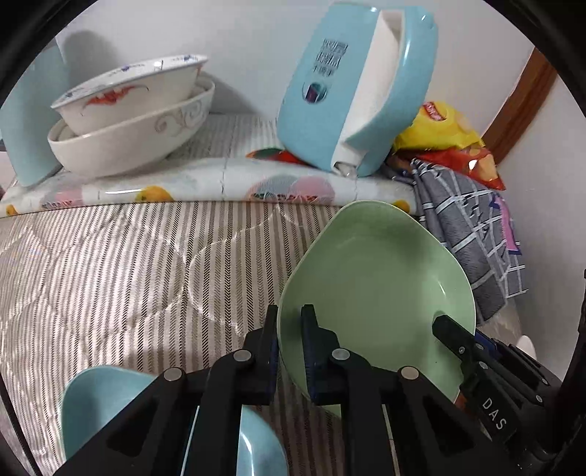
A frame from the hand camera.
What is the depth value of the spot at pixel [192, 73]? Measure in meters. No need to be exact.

0.14 m

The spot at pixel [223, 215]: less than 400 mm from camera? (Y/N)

Y

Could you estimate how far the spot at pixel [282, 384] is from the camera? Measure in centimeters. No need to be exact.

13 cm

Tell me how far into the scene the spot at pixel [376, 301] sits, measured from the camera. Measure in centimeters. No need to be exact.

15 cm

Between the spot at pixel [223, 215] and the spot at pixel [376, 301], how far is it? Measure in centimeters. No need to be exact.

14 cm

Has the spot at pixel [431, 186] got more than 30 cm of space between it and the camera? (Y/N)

N

